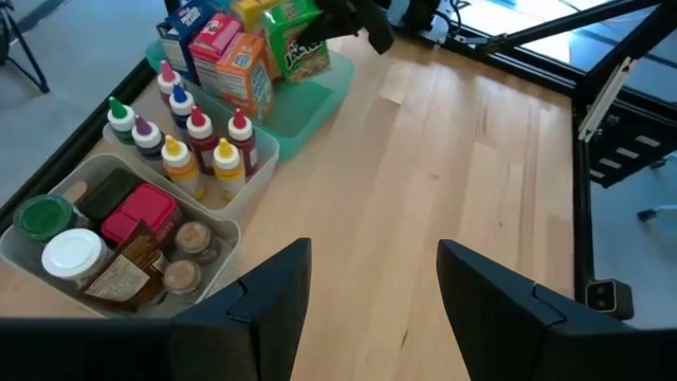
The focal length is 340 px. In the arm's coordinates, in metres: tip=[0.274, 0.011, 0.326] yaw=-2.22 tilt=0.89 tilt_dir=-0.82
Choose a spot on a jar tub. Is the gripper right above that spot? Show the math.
Jar tub: pixel (75, 253)
Going straight down, the gripper lands at: (293, 352)
Gap right in the picture ≈ -0.206 m
Gap up in the picture ≈ 0.067 m
Picture right, in the arm's axes = (cos(yaw), sin(yaw)) = (cos(-2.22), sin(-2.22)) = (-0.605, -0.797)
Picture up, in the arm's axes = (-sin(yaw), cos(yaw)) = (0.797, -0.605)
Move = gap right × picture right + gap up × picture up = -0.206 × (-0.605, -0.797) + 0.067 × (0.797, -0.605) = (0.178, 0.124) m
Goal = tip + move = (0.274, 0.011) + (0.178, 0.124) = (0.452, 0.135) m
Length of the move = √(0.178² + 0.124²) = 0.217 m
Lined up (within 0.02 m)? 0.217 ≥ 0.02, so no
